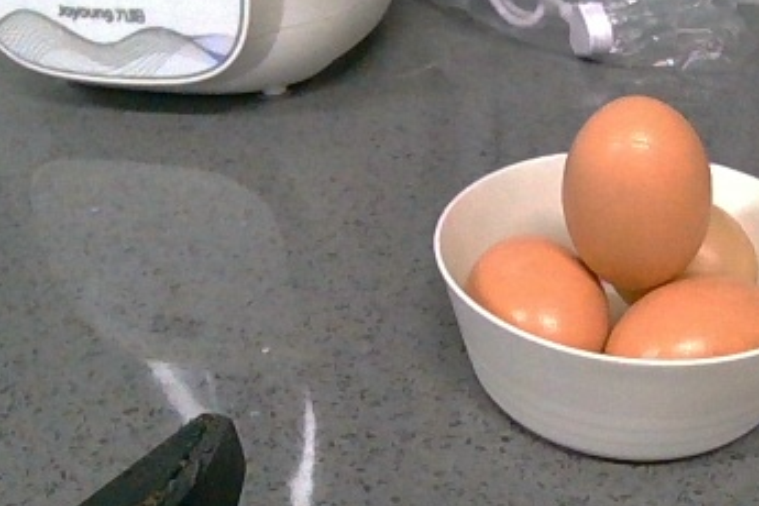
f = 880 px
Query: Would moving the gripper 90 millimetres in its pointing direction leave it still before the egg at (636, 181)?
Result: yes
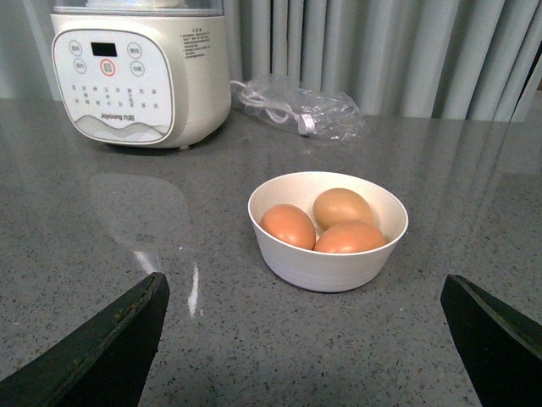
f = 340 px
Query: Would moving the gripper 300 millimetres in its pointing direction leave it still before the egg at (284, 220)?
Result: no
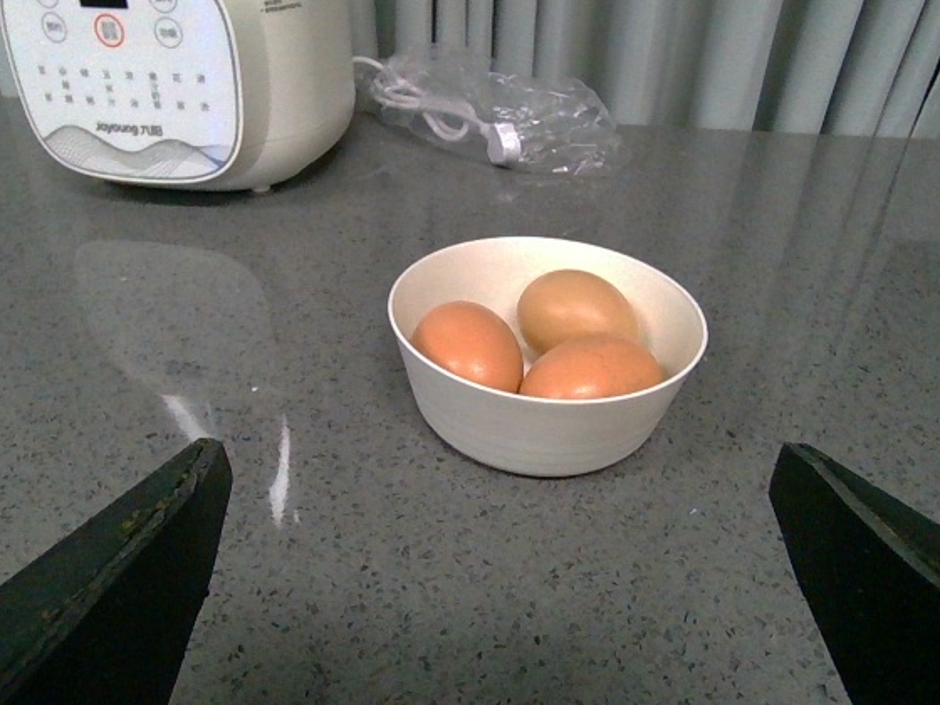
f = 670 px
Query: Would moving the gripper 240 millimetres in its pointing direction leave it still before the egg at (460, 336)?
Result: no
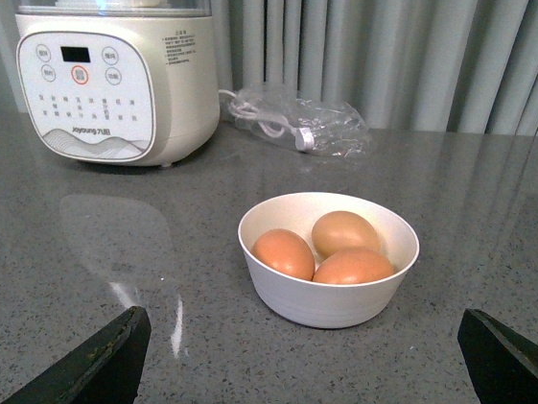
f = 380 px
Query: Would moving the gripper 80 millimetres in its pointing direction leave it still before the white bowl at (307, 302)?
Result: yes
